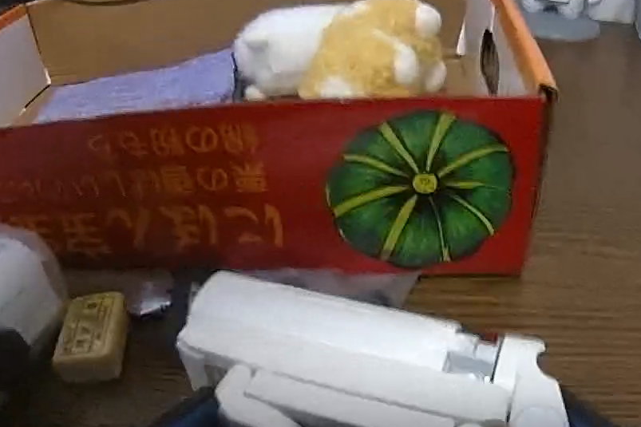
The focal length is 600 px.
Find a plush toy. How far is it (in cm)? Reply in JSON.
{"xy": [381, 47], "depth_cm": 25.4}
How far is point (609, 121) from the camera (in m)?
0.31
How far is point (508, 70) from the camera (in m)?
0.22
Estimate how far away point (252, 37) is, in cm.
30.7
